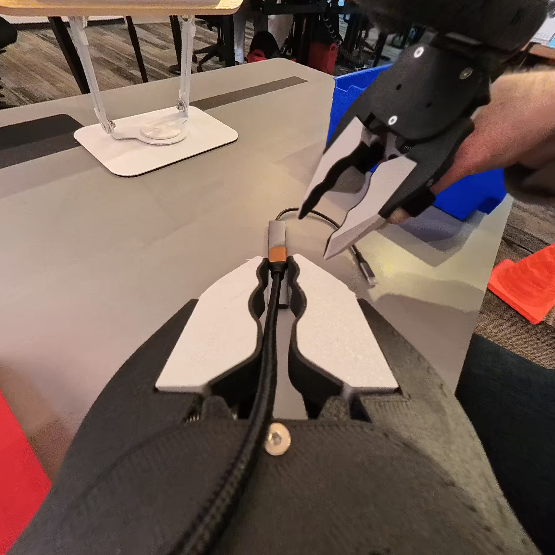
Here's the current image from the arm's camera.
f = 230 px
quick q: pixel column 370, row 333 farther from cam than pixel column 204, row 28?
No
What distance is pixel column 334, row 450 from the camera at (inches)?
1.9 inches
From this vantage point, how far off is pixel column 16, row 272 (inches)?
9.0 inches
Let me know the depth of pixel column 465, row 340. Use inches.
9.4 inches
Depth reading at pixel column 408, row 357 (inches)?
2.8 inches
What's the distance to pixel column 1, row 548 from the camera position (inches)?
5.0 inches
